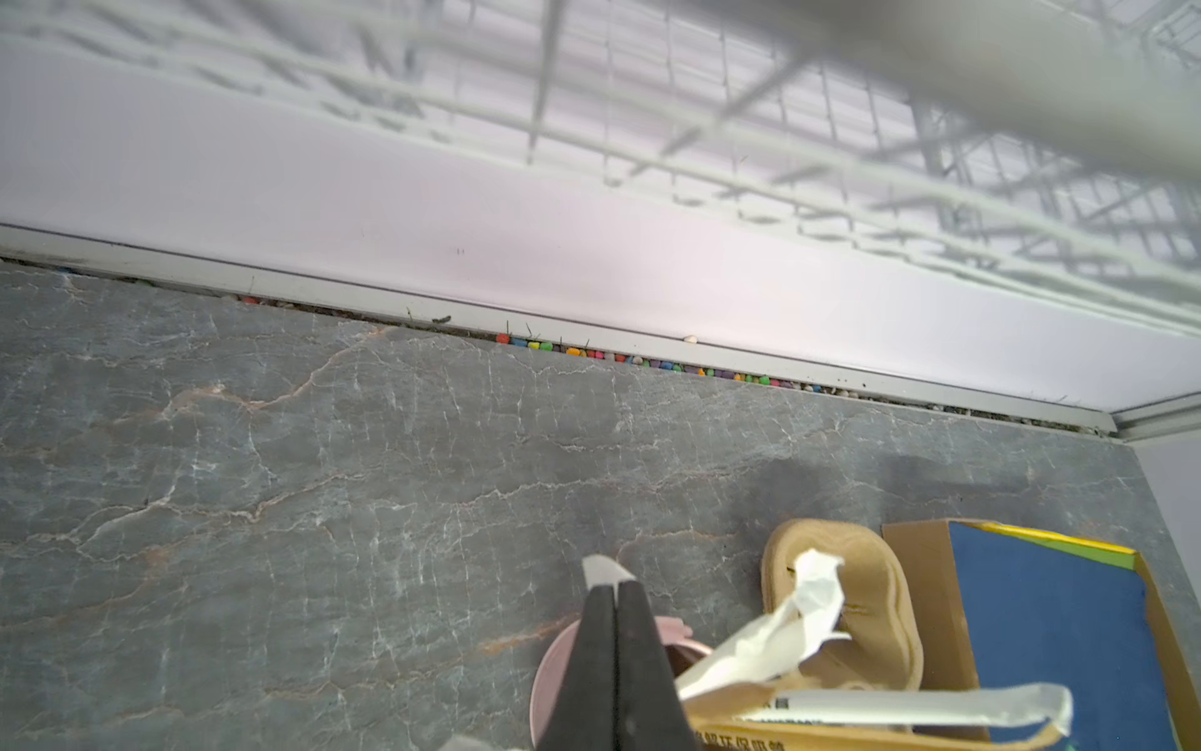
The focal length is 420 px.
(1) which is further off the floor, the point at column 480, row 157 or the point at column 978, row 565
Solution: the point at column 480, row 157
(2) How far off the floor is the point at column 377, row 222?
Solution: about 58 mm
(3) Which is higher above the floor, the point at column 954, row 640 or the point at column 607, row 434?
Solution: the point at column 954, row 640
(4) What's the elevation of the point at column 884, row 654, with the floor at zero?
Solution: about 44 mm
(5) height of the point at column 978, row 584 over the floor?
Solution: about 52 mm
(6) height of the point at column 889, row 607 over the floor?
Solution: about 49 mm
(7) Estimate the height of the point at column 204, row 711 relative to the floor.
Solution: about 0 mm
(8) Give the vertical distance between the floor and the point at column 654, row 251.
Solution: about 83 mm
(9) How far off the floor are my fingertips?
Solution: about 206 mm
